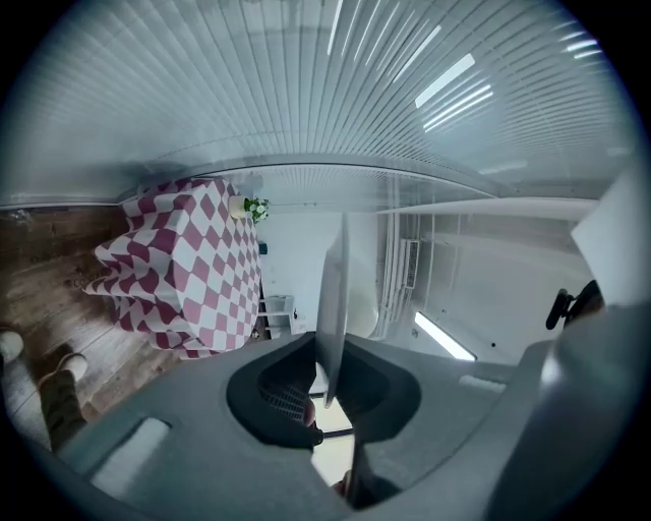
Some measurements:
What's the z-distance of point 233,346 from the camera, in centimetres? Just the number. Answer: 56.1
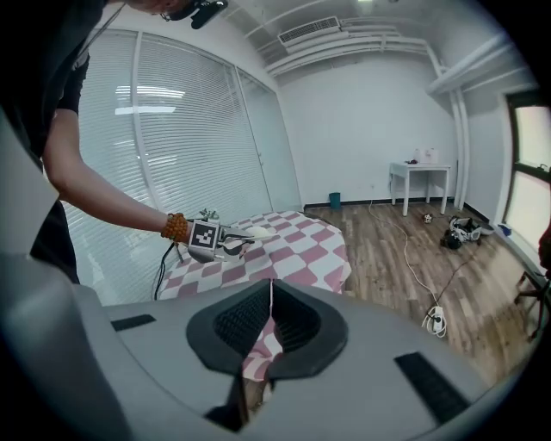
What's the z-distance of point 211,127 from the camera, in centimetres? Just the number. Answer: 83.7
